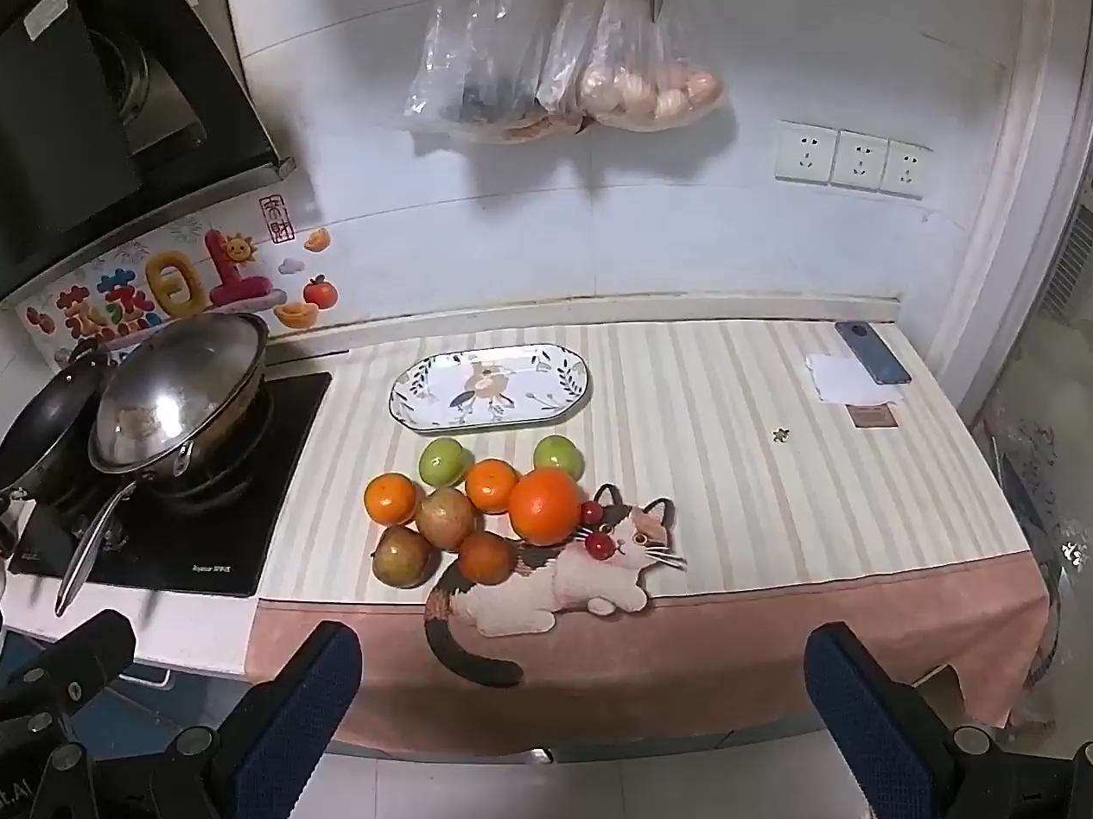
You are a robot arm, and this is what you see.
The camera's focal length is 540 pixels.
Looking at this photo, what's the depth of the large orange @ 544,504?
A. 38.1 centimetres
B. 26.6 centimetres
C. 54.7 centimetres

C

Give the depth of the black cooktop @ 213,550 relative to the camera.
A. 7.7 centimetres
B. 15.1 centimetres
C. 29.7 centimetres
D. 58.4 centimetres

D

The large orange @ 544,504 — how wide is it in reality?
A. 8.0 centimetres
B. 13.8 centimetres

A

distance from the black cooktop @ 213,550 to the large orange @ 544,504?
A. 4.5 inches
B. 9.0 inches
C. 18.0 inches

C

